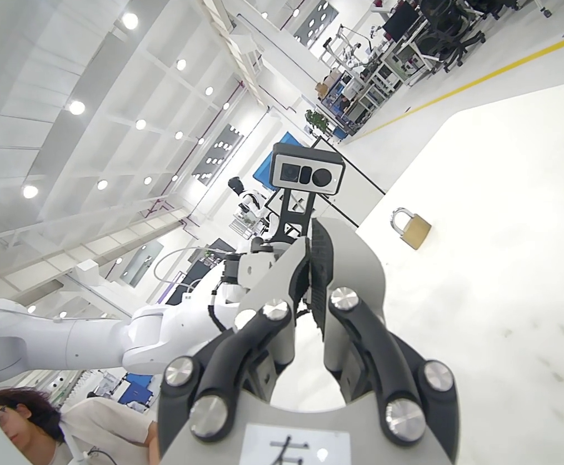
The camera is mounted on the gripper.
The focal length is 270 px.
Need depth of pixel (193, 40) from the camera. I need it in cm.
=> 447.6 centimetres
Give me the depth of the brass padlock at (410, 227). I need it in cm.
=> 38.5 centimetres
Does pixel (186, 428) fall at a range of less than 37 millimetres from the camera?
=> No
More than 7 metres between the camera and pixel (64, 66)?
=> No
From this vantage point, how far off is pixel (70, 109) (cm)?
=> 343.8 centimetres
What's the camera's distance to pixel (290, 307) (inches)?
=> 3.6 inches
